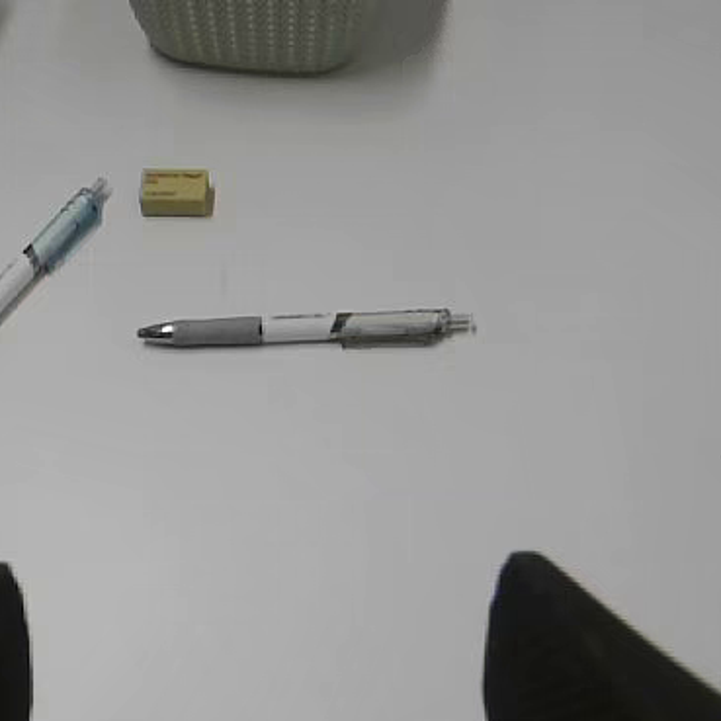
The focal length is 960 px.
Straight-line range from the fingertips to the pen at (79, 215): 0.36 m.
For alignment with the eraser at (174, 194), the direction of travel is left.
